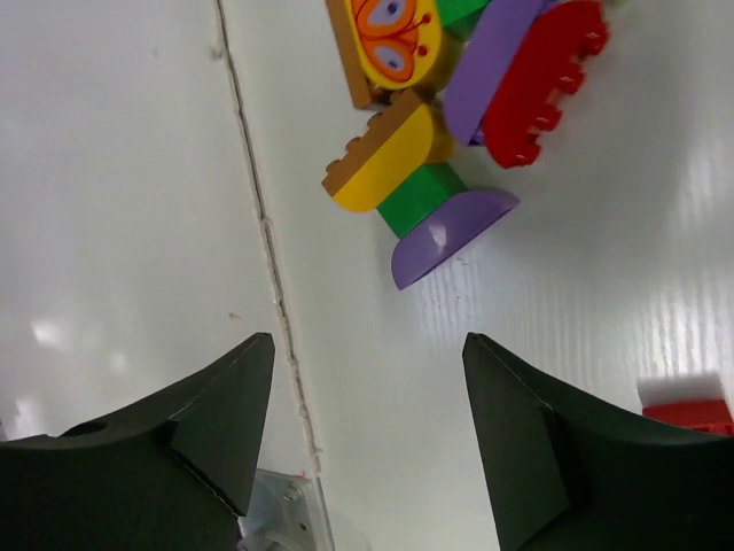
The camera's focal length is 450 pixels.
Prompt: Distance between end-effector fingertips and the green brick near x=431, y=184 in inches? Just the number.
Response: 3.4

